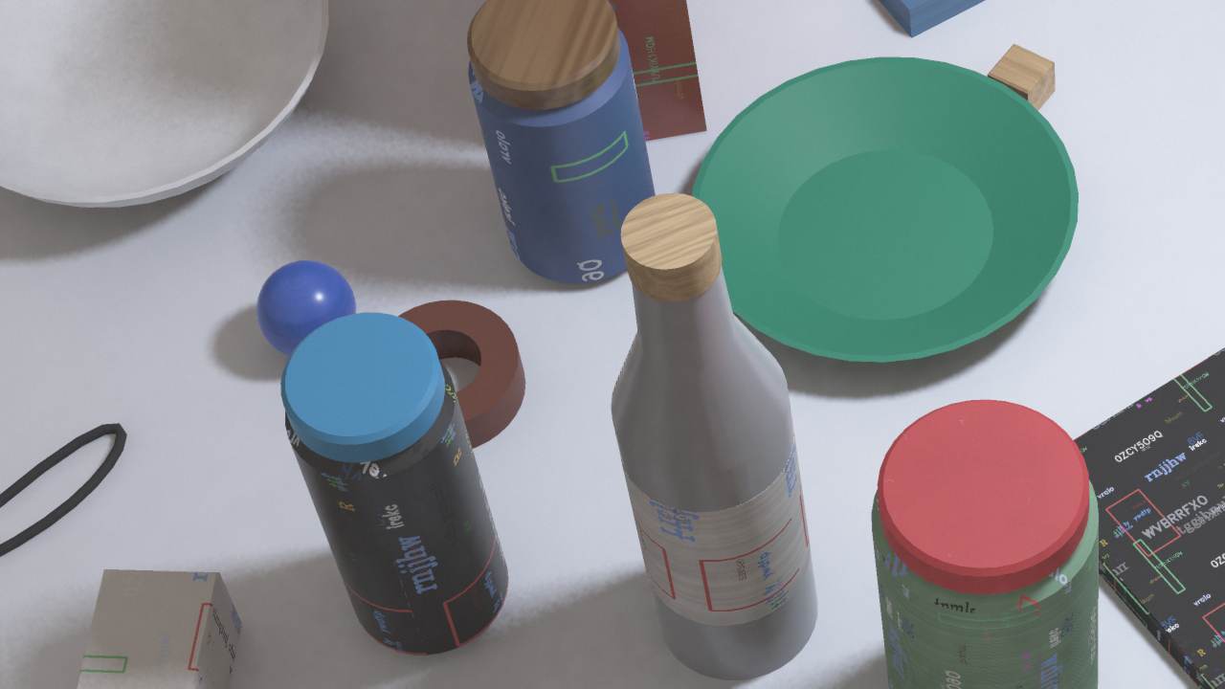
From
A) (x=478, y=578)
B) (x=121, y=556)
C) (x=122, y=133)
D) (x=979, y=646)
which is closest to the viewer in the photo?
(x=979, y=646)

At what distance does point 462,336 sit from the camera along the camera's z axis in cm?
119.7

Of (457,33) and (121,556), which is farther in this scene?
(457,33)

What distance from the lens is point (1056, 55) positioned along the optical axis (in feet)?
4.146

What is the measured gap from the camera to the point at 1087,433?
1.140 meters

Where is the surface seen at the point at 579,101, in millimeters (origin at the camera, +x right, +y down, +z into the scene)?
(-12, -91, 1138)

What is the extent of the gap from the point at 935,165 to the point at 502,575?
0.257 m

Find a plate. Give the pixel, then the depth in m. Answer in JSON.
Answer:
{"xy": [888, 208], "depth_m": 1.223}

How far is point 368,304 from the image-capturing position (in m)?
1.233

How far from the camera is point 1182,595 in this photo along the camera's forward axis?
1094mm

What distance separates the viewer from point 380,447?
1019mm

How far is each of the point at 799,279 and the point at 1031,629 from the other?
259mm

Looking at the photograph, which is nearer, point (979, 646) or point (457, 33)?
point (979, 646)

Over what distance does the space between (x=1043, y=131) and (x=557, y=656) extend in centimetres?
29.3

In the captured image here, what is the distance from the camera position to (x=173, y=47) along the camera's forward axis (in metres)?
1.325

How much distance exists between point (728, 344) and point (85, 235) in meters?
0.397

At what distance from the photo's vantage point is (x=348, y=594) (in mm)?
1123

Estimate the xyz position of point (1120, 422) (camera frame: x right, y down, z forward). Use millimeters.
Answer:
(192, 29, 1141)

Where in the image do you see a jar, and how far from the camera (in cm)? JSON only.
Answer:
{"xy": [560, 131], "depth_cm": 114.1}
